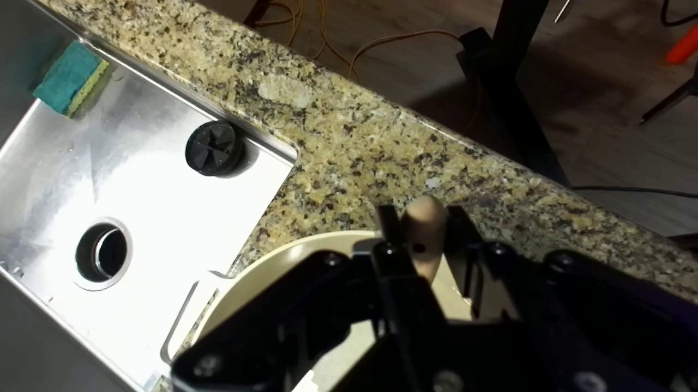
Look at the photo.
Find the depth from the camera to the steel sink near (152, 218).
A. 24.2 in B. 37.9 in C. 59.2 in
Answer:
A
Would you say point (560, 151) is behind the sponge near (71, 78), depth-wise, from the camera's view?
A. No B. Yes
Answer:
B
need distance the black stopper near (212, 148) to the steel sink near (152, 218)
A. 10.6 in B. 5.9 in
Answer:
B
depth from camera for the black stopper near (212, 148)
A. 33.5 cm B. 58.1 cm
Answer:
B
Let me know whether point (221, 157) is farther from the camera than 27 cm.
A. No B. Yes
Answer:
B
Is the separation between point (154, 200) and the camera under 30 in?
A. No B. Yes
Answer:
B
